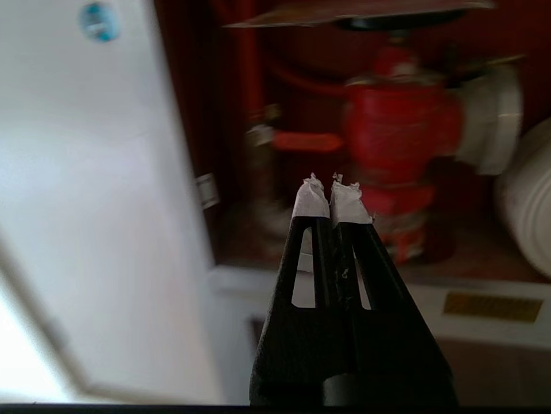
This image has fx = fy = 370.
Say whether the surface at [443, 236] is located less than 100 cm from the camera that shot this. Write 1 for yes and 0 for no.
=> 1
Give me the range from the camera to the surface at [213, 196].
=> about 43.8 cm
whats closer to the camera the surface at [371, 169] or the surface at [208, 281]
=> the surface at [371, 169]
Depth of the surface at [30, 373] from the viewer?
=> about 116.3 cm
